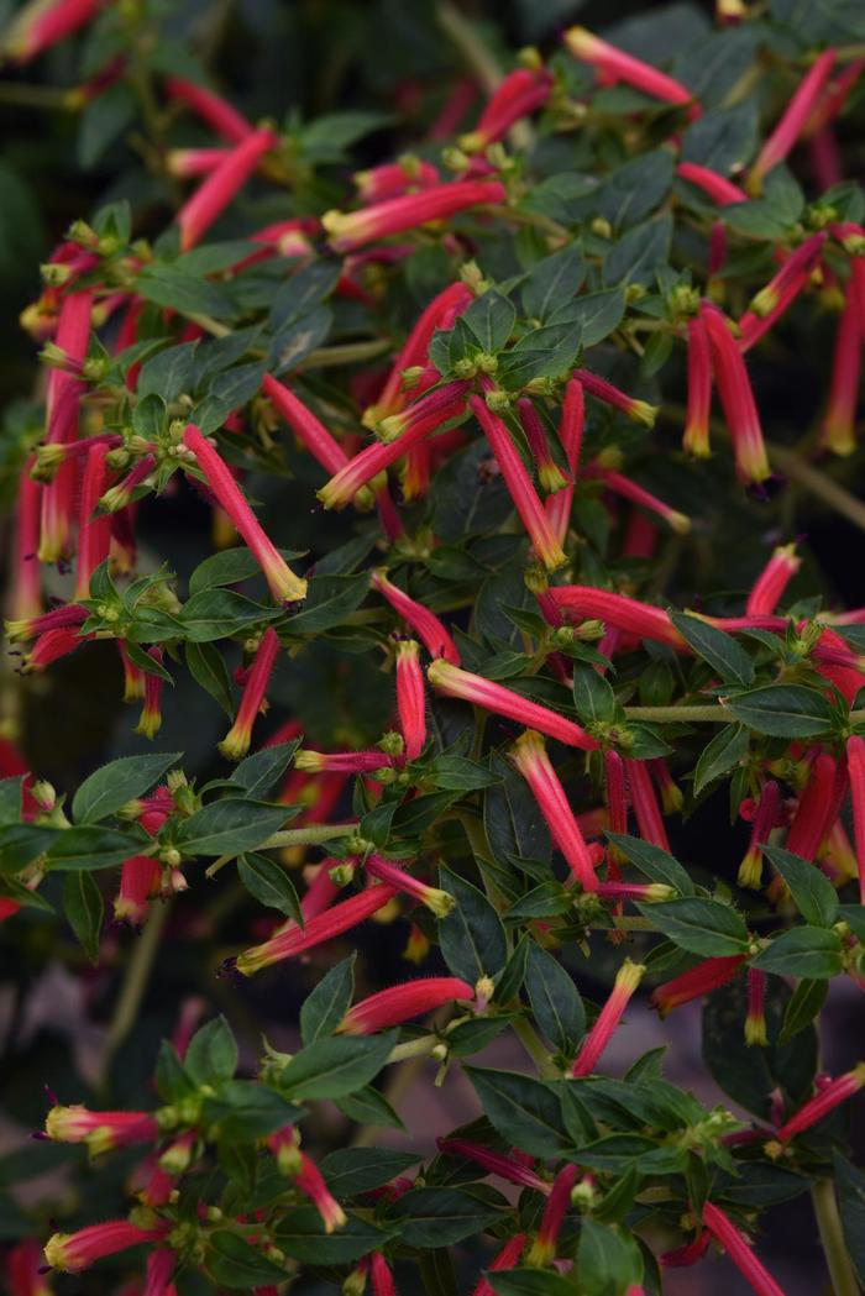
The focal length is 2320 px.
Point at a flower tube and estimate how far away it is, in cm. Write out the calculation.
Location: (244, 519)
Edge pixels: (187, 426), (295, 602)
Apparent size = √((295 - 187)² + (602 - 426)²) = 206 px
Real size ≈ 2.5 cm
Distance = focal length · real size / apparent size = 2320 · 2.5 / 206 = 28.2 cm
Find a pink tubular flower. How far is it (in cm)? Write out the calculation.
Location: (737, 399)
Edge pixels: (709, 302), (759, 484)
Apparent size = √((759 - 709)² + (484 - 302)²) = 189 px
Real size ≈ 2.5 cm
Distance = focal length · real size / apparent size = 2320 · 2.5 / 189 = 30.7 cm
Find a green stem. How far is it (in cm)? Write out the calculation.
Location: (134, 984)
Edge pixels: (103, 1084), (163, 902)
Apparent size = √((163 - 103)² + (1084 - 902)²) = 192 px
Real size ≈ 3.5 cm
Distance = focal length · real size / apparent size = 2320 · 3.5 / 192 = 42.3 cm
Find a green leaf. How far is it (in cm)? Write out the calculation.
Location: (336, 1065)
Edge pixels: (279, 1086), (396, 1039)
Apparent size = √((396 - 279)² + (1086 - 1039)²) = 126 px
Real size ≈ 1.4 cm
Distance = focal length · real size / apparent size = 2320 · 1.4 / 126 = 25.8 cm
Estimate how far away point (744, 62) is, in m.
0.36
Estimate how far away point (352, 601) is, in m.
0.28
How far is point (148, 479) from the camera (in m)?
0.28
